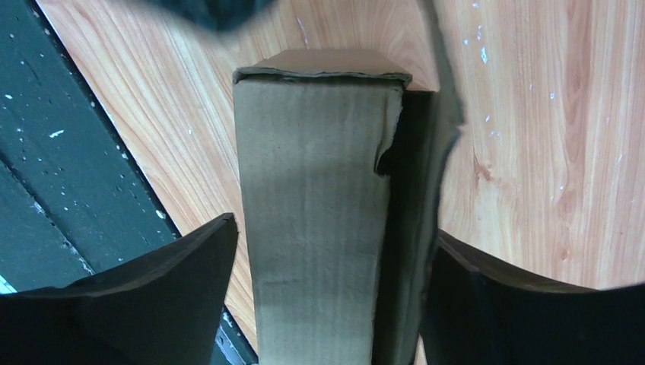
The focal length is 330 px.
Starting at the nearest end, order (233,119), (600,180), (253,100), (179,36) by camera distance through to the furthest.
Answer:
(253,100) < (179,36) < (233,119) < (600,180)

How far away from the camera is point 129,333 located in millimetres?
65

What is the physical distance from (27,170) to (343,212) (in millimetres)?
196

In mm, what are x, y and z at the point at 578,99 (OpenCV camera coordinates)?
(159, -50, 198)

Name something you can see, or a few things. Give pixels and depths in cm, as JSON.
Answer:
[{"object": "box", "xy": [319, 205], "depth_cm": 10.5}]

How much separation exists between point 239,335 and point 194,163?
0.494 ft

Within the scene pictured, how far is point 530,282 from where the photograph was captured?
0.220ft

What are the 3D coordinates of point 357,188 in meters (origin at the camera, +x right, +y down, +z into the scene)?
(0.012, 0.002, 0.101)

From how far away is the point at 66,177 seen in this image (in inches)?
7.55

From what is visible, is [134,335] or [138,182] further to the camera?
[138,182]

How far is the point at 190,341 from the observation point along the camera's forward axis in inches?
3.72

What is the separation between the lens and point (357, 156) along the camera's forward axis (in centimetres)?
9.8

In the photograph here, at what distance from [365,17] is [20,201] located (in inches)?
8.86

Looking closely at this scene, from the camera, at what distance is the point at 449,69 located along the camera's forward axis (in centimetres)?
18.4

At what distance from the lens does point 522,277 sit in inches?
2.85

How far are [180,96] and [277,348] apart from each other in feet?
0.45

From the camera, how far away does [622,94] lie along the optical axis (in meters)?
0.20

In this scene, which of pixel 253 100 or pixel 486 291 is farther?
pixel 253 100
